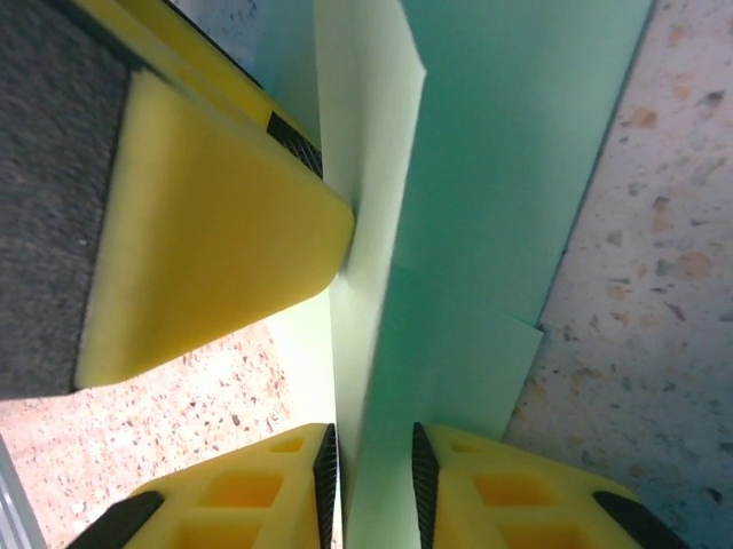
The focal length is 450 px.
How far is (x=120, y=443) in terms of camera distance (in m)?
0.19

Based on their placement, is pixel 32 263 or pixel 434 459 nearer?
pixel 32 263

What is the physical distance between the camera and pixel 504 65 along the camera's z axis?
0.243 feet

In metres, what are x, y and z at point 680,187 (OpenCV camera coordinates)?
(0.049, -0.014, 0.069)

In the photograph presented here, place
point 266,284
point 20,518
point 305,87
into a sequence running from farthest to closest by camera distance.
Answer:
point 20,518 → point 305,87 → point 266,284

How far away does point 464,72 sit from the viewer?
0.07 meters

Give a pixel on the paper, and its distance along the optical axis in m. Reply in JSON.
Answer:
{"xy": [493, 206], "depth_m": 0.078}

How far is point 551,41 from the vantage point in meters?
0.07

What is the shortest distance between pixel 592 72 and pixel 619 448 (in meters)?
0.06

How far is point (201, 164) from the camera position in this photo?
0.148 ft

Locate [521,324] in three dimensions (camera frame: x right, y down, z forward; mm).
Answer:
(28, 8, 82)

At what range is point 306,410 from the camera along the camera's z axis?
0.12 meters

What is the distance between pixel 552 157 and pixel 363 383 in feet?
0.17

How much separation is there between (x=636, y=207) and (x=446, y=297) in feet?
0.11

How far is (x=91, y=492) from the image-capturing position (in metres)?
0.21

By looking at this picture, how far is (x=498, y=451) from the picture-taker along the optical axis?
0.245 ft

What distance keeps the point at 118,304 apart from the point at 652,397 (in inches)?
3.13

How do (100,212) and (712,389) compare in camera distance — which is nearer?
(100,212)
